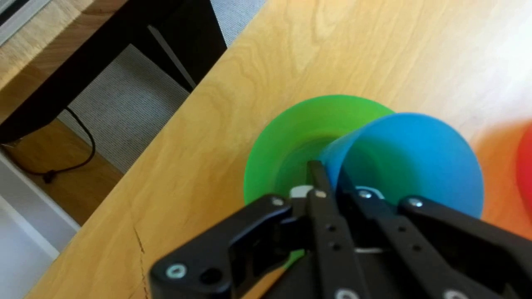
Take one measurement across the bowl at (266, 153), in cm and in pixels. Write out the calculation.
Physical span ≈ 9.4 cm
Edge pixels: (243, 189), (356, 96)
Span in the image = sqrt((356 - 243)^2 + (189 - 96)^2) = 146 px
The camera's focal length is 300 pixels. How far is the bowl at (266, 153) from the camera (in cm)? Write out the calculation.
Distance = focal length * physical span / span in the image = 300 * 9.4 / 146 = 19.3 cm
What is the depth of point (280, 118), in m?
0.198
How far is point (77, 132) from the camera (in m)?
1.099
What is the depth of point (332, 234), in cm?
9.4
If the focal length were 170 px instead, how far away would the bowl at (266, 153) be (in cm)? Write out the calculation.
Distance = focal length * physical span / span in the image = 170 * 9.4 / 146 = 10.9 cm
